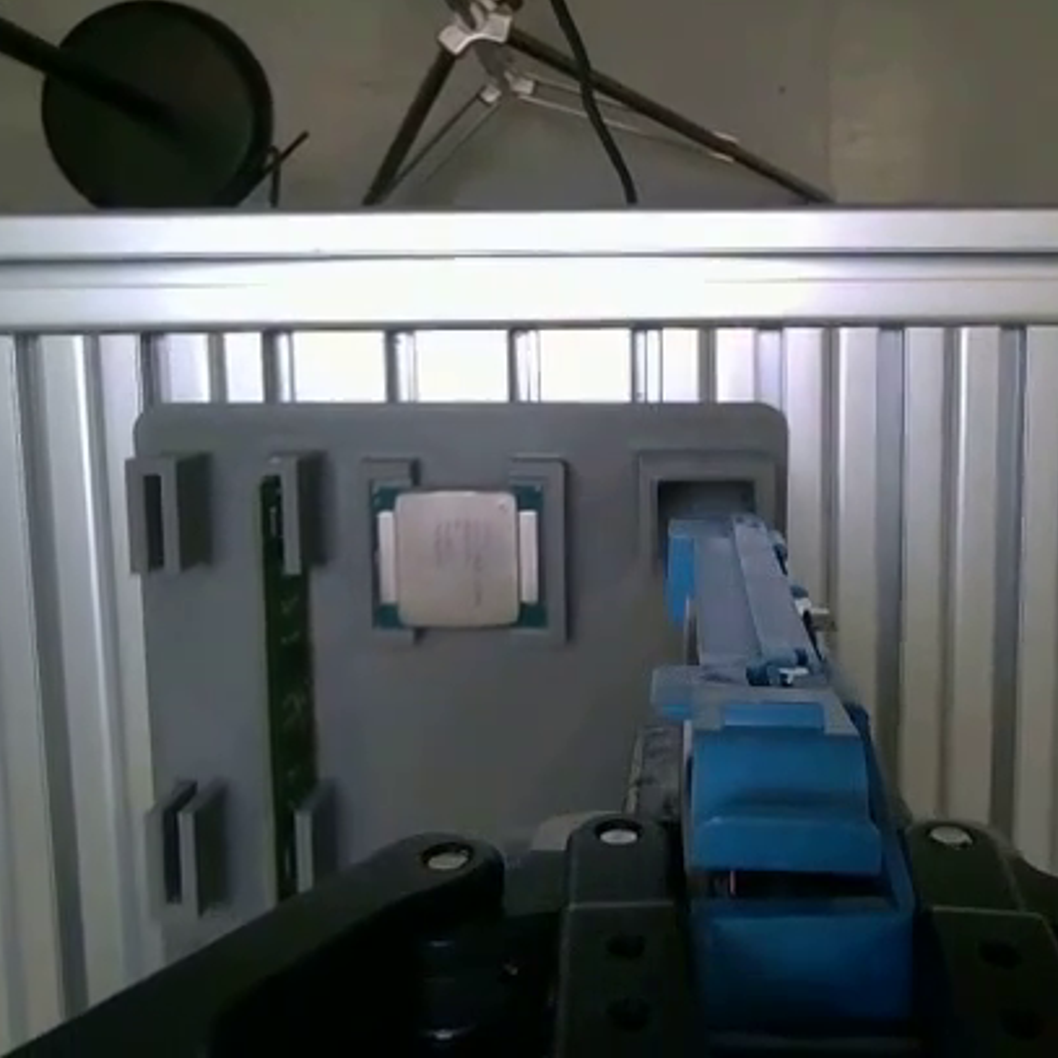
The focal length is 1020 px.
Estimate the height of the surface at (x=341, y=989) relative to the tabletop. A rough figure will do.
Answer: It's 25 cm up.
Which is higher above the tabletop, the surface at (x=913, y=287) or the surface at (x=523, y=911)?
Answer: It's the surface at (x=523, y=911).
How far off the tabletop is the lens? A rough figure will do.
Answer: The camera is at 33 cm.
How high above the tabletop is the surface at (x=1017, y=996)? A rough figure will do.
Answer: Its height is 26 cm.
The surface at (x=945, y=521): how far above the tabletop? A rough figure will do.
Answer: Its height is 0 cm.
